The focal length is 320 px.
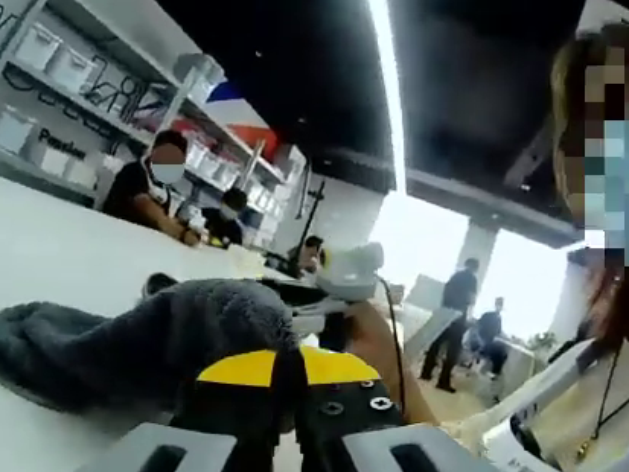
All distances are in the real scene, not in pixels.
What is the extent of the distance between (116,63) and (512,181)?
208.02 inches

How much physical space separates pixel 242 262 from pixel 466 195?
4817 millimetres

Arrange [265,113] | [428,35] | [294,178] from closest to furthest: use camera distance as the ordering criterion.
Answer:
[428,35] → [265,113] → [294,178]

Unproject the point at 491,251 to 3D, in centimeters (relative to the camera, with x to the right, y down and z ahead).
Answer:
(334.3, 36.2, 545.9)

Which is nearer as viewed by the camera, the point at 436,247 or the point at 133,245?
the point at 133,245

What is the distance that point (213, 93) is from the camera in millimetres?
3767

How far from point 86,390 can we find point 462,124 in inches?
162.17

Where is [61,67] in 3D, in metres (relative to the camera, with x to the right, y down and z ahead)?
(-1.592, -1.040, 1.366)

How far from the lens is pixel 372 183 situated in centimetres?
665.4

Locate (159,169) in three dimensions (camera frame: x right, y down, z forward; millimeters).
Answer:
(-898, -374, 1691)

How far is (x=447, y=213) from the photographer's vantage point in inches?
233.97

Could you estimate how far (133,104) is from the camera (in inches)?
102.05

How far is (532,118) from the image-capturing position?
2.702 metres

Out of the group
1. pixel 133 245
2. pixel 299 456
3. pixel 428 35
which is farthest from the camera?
pixel 428 35

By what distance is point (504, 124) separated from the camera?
3.064 meters

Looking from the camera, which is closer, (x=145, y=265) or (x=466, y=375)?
(x=145, y=265)

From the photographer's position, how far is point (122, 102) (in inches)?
98.79

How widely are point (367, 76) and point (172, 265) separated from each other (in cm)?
317.0

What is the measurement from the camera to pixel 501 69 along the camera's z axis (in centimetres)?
228.8

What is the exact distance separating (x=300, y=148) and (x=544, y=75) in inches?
183.62

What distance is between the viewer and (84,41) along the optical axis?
179.8 centimetres

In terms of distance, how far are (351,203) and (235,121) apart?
3.159 metres
